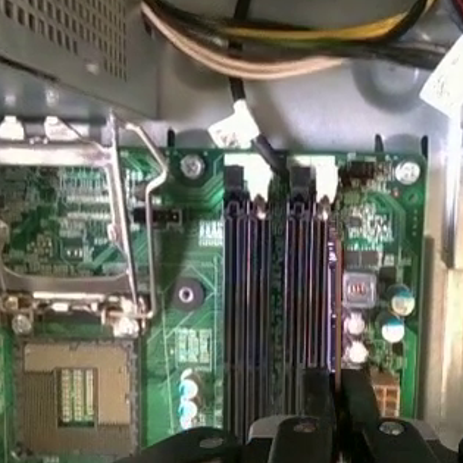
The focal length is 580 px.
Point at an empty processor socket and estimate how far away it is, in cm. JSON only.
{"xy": [77, 390], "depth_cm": 20.1}
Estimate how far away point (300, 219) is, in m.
0.190
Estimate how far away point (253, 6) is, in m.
0.198
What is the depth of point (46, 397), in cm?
19.9
